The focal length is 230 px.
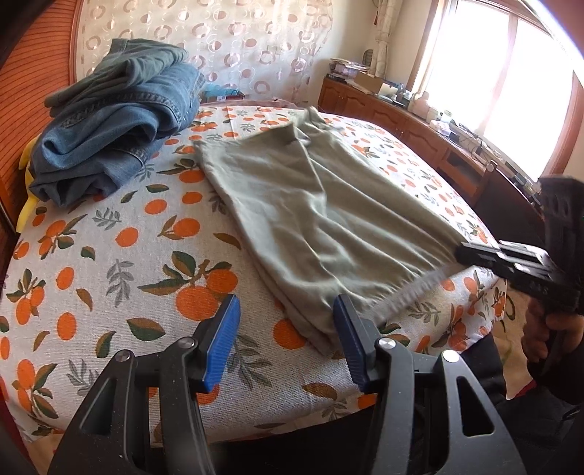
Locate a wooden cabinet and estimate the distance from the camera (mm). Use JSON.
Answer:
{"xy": [420, 128], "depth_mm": 1157}

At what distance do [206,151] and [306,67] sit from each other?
2143 mm

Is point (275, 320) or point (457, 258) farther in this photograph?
point (457, 258)

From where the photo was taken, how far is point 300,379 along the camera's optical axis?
0.358ft

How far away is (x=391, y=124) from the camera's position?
135.8cm

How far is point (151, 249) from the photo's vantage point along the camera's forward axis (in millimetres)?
144

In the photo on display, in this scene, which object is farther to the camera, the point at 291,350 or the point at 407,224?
the point at 407,224

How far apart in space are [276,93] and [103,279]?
2197mm

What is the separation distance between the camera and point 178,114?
172mm

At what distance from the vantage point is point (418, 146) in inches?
48.04

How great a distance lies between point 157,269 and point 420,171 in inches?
17.26

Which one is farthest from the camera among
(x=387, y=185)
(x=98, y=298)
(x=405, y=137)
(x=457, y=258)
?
(x=405, y=137)

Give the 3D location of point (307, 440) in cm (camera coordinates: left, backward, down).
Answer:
(-1.4, -11.5, 13.7)

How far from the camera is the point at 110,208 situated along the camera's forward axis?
0.520ft

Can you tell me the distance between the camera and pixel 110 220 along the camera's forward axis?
0.493 feet

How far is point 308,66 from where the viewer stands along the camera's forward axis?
164.2 cm

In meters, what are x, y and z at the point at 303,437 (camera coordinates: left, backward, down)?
(-0.011, -0.118, 0.136)

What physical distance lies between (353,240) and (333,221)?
0.026m
